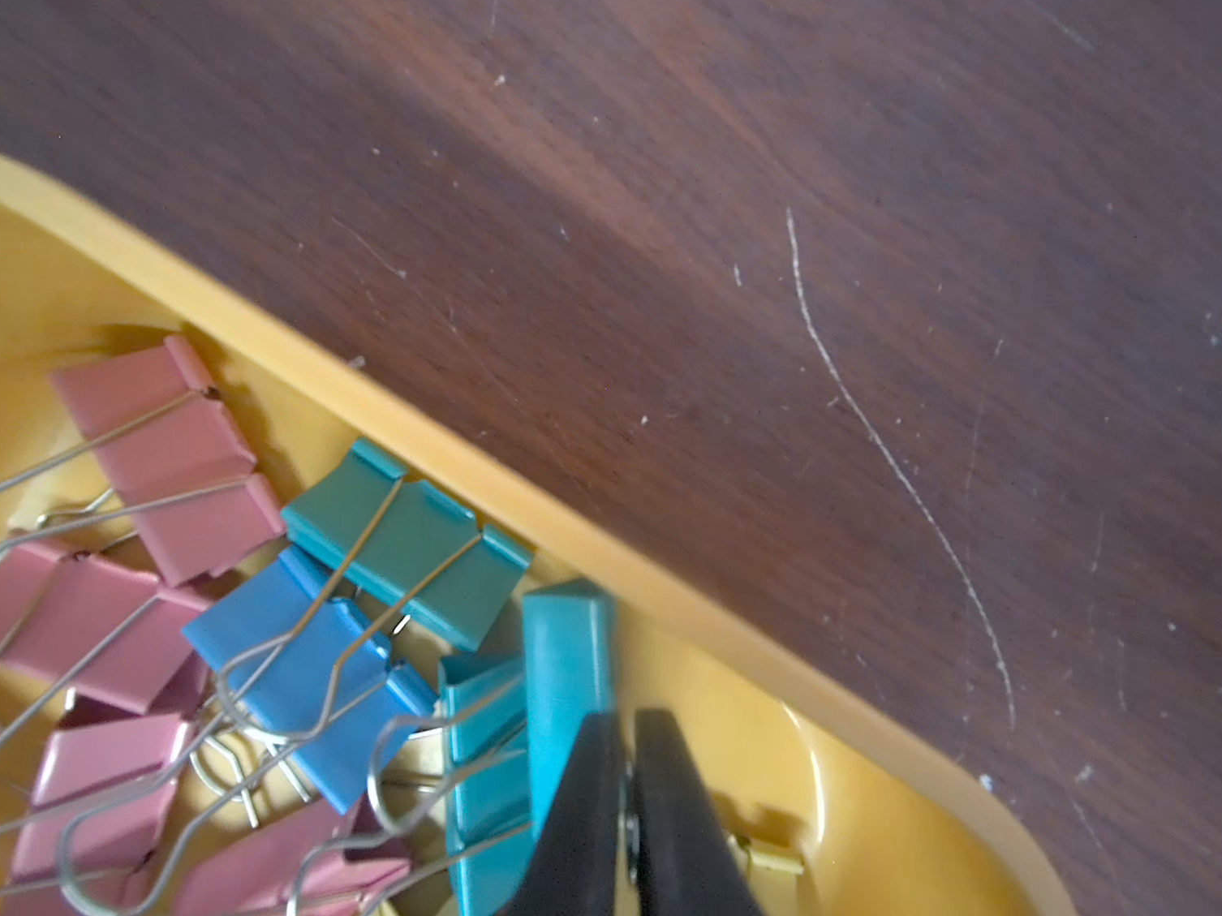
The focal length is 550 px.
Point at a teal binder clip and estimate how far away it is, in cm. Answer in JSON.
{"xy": [424, 533], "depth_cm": 13.4}
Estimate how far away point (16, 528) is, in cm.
13.6
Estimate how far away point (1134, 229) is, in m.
0.154
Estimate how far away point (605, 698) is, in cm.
12.0
